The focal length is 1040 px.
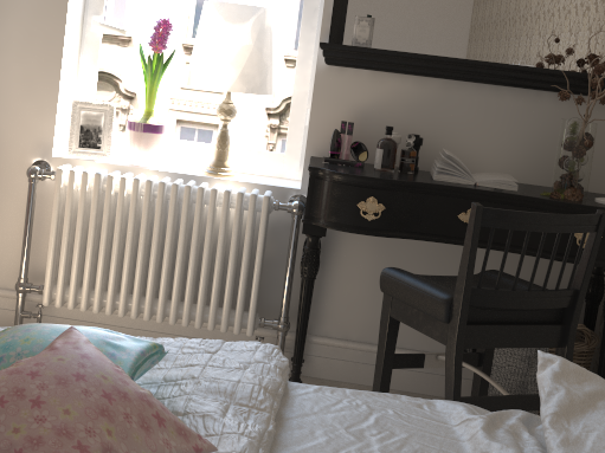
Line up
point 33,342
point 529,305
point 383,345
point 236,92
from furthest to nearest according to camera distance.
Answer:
1. point 236,92
2. point 383,345
3. point 529,305
4. point 33,342

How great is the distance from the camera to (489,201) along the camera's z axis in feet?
11.5

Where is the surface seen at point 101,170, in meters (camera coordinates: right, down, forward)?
(-0.74, -0.20, 3.79)

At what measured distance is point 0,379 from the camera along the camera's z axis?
1626mm

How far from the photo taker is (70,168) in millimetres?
3853

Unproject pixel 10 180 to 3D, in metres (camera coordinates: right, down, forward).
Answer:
(-1.12, -0.17, 3.92)

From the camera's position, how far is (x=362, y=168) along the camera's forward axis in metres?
3.66

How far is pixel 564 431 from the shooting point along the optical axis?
2.09 meters

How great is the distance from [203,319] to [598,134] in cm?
157

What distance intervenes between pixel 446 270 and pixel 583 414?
1.79 m

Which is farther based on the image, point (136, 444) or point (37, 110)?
point (37, 110)

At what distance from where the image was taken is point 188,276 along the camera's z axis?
379 centimetres

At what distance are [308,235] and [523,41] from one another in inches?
41.4

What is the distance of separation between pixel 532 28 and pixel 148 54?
1459 millimetres

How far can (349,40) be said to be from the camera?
3.79 m

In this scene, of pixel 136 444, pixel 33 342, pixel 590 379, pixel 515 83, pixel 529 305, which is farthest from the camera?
pixel 515 83

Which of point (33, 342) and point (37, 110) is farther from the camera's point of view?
point (37, 110)

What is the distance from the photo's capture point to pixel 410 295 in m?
3.07

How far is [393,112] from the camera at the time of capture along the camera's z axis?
3.83 metres

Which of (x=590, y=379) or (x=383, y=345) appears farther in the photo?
(x=383, y=345)

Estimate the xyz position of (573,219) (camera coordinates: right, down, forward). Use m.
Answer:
(0.74, -0.02, 2.95)

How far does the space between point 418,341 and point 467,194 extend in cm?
72

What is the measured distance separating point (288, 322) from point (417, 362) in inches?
27.3
